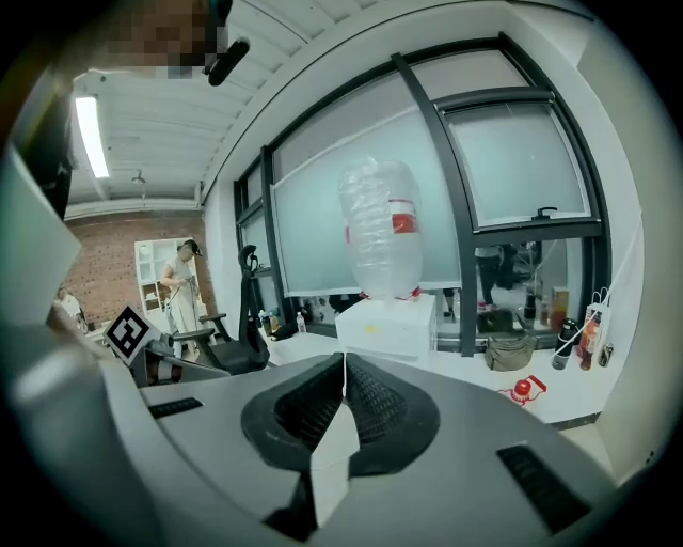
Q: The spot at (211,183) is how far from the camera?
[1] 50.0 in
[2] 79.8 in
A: [2]
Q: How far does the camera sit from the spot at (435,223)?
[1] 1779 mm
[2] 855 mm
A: [2]
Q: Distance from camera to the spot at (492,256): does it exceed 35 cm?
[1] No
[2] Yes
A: [2]
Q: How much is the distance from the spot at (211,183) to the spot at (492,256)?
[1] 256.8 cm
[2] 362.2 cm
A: [2]
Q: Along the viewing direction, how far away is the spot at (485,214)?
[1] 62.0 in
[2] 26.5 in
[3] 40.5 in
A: [2]
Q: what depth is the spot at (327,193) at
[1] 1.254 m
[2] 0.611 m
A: [1]
